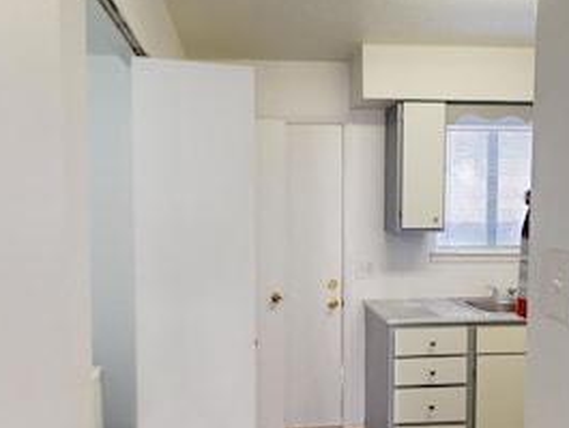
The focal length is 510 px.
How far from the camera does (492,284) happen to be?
3.31 m

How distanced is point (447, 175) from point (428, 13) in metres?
1.06

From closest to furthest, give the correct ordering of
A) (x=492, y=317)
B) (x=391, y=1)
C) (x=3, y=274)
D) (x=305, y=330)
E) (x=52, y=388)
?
(x=3, y=274)
(x=52, y=388)
(x=391, y=1)
(x=492, y=317)
(x=305, y=330)

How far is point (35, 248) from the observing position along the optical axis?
1.95 ft

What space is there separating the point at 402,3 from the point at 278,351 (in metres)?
2.10

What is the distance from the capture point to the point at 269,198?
322cm

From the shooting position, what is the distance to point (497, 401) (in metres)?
2.76

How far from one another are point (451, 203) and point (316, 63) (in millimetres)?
1230

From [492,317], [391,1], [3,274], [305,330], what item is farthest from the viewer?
[305,330]

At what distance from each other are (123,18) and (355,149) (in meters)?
1.98

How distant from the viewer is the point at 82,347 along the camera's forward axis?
1.19m

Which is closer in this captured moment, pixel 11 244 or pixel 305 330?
pixel 11 244

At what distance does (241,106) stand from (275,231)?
1.45 meters

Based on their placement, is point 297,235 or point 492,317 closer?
point 492,317

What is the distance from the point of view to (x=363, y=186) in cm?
333

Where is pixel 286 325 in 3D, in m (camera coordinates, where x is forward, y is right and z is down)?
(3.26, 0.02, 0.72)

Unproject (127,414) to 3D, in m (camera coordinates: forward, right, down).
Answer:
(2.09, -0.65, 0.83)

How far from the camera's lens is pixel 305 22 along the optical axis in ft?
8.53

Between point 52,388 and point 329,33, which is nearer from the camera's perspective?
point 52,388

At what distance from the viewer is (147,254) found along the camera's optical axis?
70.2 inches

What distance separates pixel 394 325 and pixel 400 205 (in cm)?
71

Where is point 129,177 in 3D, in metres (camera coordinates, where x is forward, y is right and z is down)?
(2.09, -0.62, -0.14)

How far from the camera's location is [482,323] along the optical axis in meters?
2.76
